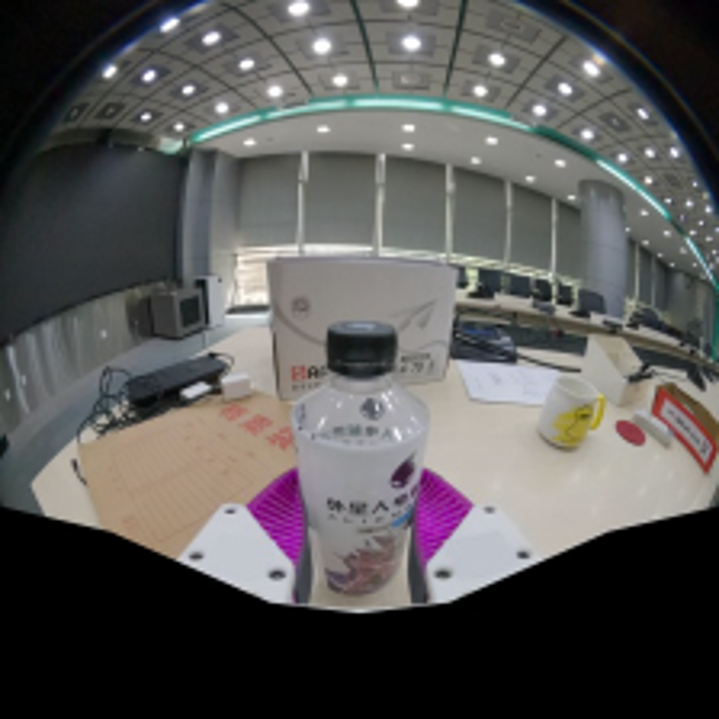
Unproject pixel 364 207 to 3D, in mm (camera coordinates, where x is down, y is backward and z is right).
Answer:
(-2754, -4601, 56)

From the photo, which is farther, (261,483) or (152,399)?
(152,399)

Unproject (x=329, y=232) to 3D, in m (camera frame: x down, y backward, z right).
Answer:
(-2.280, -4.735, -0.587)

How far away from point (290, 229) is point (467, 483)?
206.25 inches

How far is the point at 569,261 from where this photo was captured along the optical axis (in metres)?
4.956

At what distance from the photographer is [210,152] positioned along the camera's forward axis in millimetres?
3118

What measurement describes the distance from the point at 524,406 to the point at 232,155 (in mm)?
5553

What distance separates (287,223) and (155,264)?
2.508 m

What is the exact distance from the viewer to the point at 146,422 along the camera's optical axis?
0.329 metres

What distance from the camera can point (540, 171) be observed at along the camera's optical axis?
329.7 cm

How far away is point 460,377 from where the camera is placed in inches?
22.10

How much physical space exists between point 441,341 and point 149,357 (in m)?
3.480

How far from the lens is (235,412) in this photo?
0.397m

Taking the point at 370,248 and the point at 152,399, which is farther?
the point at 370,248

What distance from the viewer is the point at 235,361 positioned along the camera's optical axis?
595 mm

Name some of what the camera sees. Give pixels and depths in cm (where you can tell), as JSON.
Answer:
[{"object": "clear plastic water bottle", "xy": [357, 467]}, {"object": "white box", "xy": [361, 290], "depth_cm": 41.7}, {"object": "grey boxy machine", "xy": [171, 309], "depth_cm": 300.1}]

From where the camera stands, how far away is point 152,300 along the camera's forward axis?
10.097 ft

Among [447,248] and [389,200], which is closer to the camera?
[389,200]
